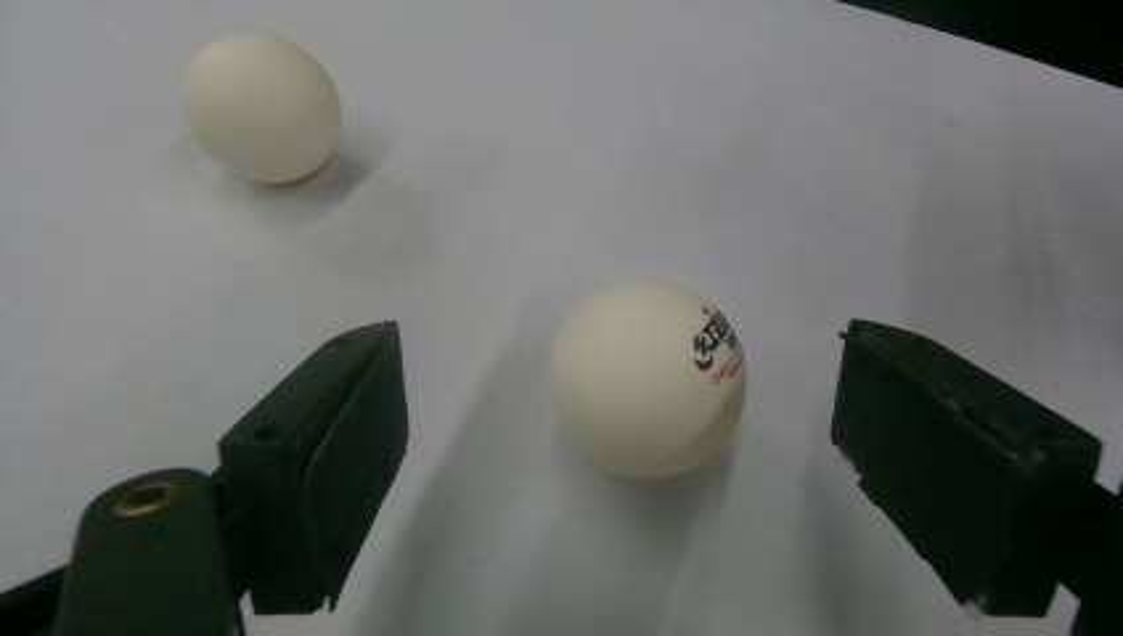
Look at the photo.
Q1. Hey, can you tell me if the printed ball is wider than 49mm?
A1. No.

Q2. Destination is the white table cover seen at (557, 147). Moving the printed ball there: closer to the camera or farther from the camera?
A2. farther

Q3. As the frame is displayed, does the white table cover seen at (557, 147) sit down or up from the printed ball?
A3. up

